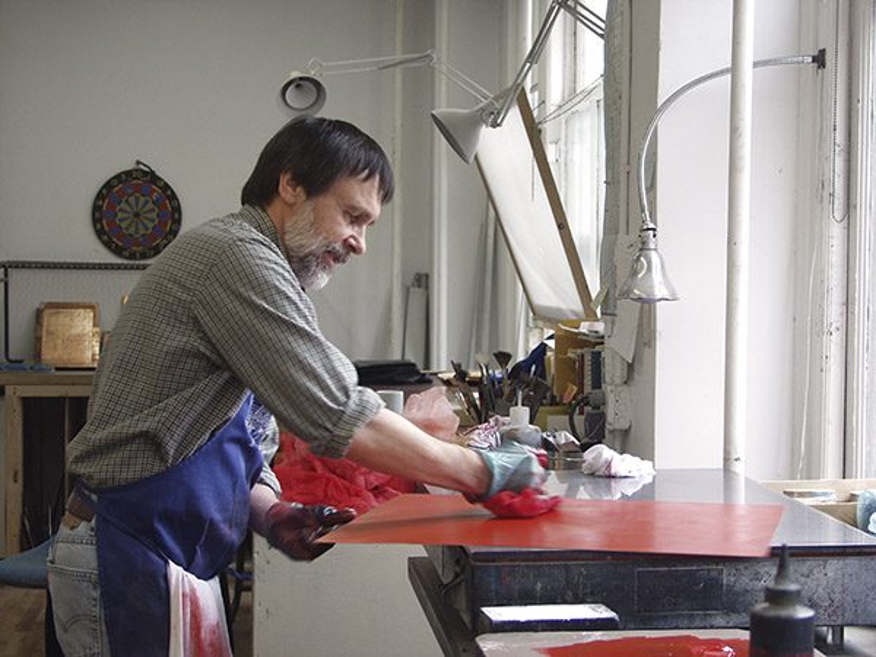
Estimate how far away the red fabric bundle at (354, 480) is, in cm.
310.4
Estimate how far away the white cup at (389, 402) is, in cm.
356.2
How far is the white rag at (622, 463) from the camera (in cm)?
225.4
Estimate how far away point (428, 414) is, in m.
3.420
